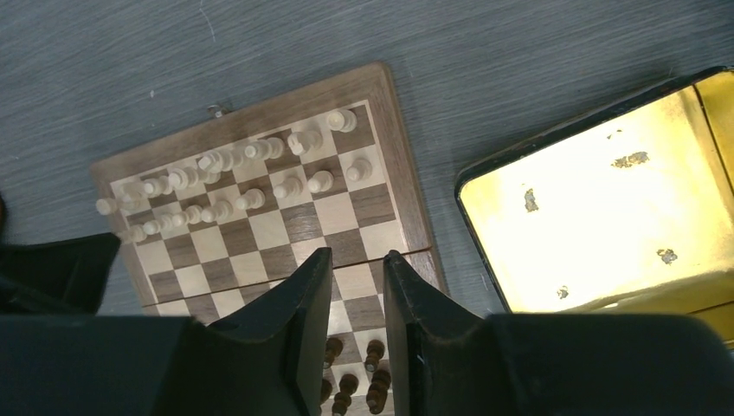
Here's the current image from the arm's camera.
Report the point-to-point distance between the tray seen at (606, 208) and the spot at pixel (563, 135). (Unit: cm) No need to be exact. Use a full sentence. In the real scene, the tray seen at (606, 208) and the spot at pixel (563, 135) are separated by 8 cm, point to point.
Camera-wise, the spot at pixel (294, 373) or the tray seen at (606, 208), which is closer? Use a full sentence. Between the spot at pixel (294, 373) and the tray seen at (606, 208), the one more in the foreground is the spot at pixel (294, 373).
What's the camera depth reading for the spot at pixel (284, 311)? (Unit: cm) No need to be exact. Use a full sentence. From the viewpoint of this photo, the spot at pixel (284, 311) is 8 cm away.
